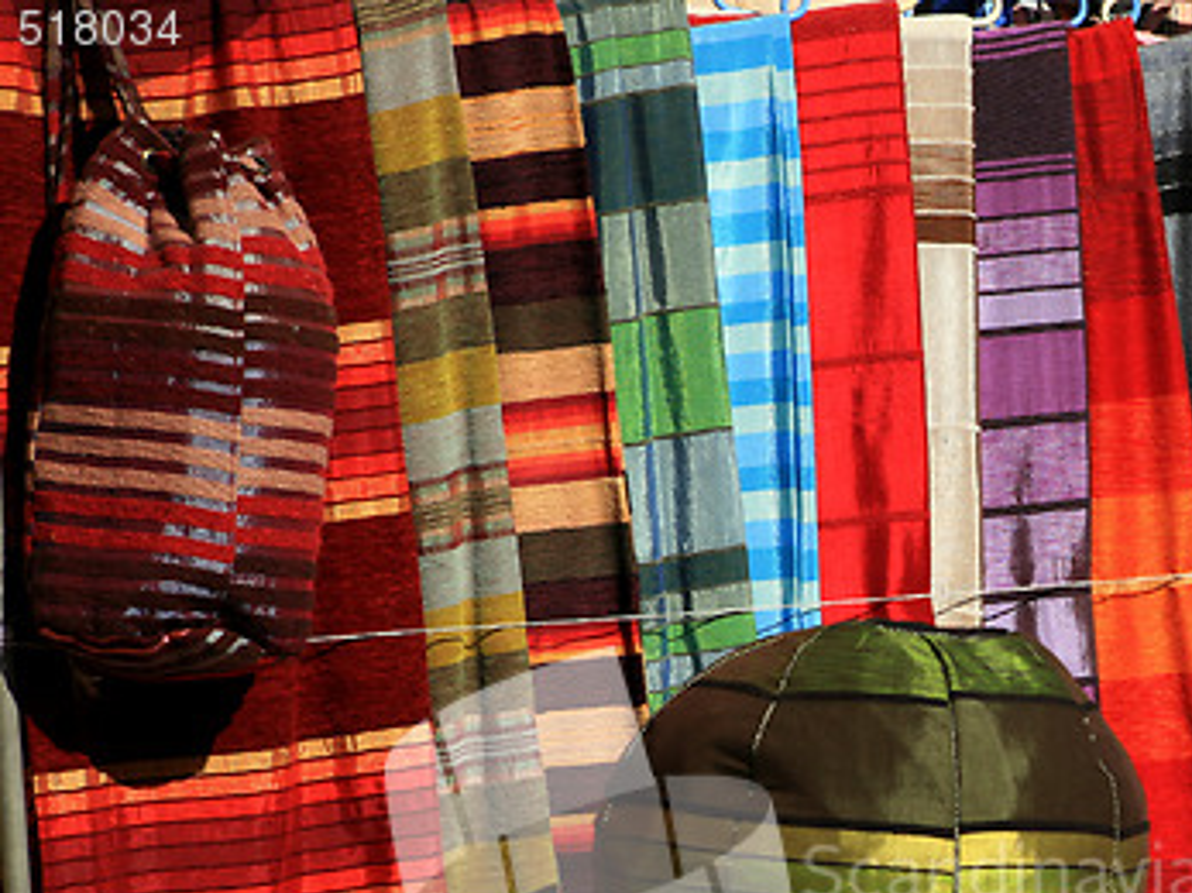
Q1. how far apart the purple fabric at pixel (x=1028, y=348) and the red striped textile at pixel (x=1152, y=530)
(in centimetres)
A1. Roughly 23 centimeters.

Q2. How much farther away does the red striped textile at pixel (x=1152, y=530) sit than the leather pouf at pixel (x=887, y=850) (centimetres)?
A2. Roughly 81 centimeters.

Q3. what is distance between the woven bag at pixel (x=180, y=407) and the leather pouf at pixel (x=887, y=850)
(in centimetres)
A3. Roughly 76 centimeters.

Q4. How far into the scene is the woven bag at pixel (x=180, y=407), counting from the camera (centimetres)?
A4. Roughly 285 centimeters.

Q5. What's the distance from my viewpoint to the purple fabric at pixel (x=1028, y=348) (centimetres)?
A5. Roughly 341 centimeters.

